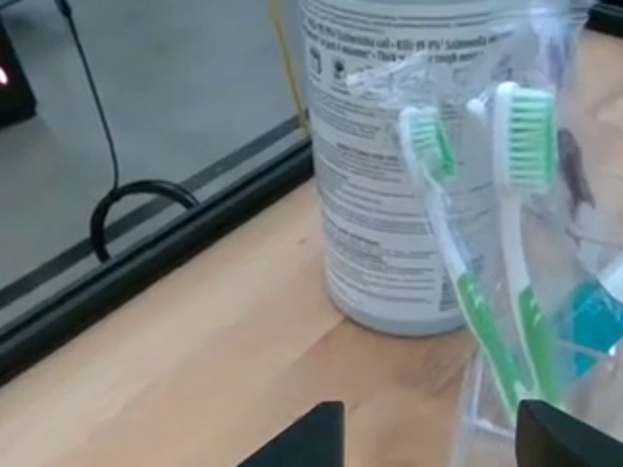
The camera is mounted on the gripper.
How much more forward travel do the fingers need to be level with the blue tube at pixel column 595, row 317 (millimetres)? approx. 166 millimeters
how far is the blue tube at pixel column 595, row 317 off the gripper centerline, left or right (millimetres)? right: 90 millimeters
